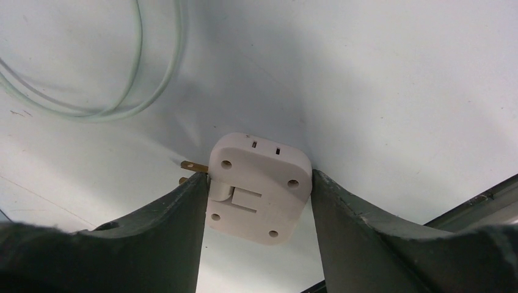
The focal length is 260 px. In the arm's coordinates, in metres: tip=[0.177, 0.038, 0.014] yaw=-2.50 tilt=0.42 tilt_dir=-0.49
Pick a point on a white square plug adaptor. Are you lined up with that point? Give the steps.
White square plug adaptor: pixel (259, 169)
Going straight down, the gripper lands at: (260, 177)
Offset right in the picture ~ 0.001 m
Offset up in the picture ~ 0.012 m
Picture right, in the arm's axes = (cos(yaw), sin(yaw)) = (cos(-2.50), sin(-2.50)) = (-0.801, -0.598)
Picture up, in the arm's axes = (-sin(yaw), cos(yaw)) = (0.598, -0.801)
Move = offset right * picture right + offset up * picture up = 0.001 * (-0.801, -0.598) + 0.012 * (0.598, -0.801) = (0.006, -0.010) m
New position = tip + move = (0.177, 0.038) + (0.006, -0.010) = (0.183, 0.028) m
Distance to move = sqrt(0.006**2 + (-0.010)**2) = 0.012 m
Lined up (within 0.02 m)? 0.012 < 0.02, so yes
